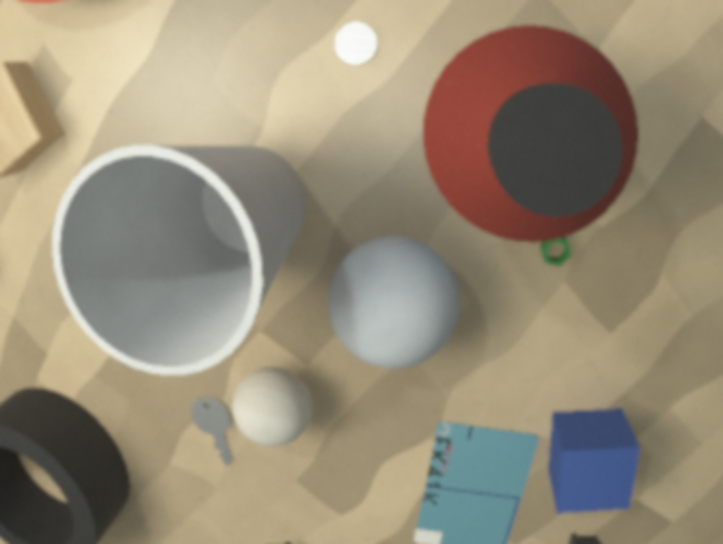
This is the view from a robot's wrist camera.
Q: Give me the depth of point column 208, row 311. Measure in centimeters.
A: The depth is 23.7 centimeters.
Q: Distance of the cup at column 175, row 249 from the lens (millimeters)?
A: Its depth is about 263 millimeters.
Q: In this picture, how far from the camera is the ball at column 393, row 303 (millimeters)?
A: 237 millimeters or so.
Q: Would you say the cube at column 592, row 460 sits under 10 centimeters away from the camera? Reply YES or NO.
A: NO
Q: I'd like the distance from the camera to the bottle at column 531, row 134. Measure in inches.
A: Depth: 5.1 inches.
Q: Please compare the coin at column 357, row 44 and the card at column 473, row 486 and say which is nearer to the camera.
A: Closer: the coin
